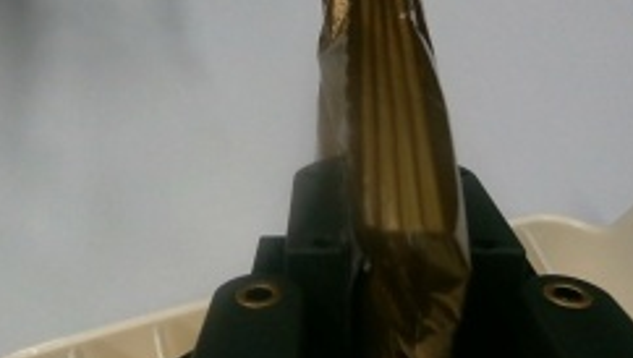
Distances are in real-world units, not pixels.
**Determine the distance from the point at (417, 307) to the point at (623, 116).**
About 0.307 meters

**Measured from the camera, is the point at (69, 9) farther than the point at (192, 322)?**
Yes

**Determine whether the point at (401, 113) or the point at (623, 116) is closer to the camera.**
The point at (401, 113)

**How far away from the viewer does the point at (417, 307) sit?**
About 0.067 meters

**what is distance of the point at (493, 77) to the camera**
About 0.337 meters

**Depth estimate for the point at (213, 45), please.**
About 0.345 meters

**Estimate the real-world distance between the point at (401, 113) and the point at (493, 77).**
About 0.283 meters

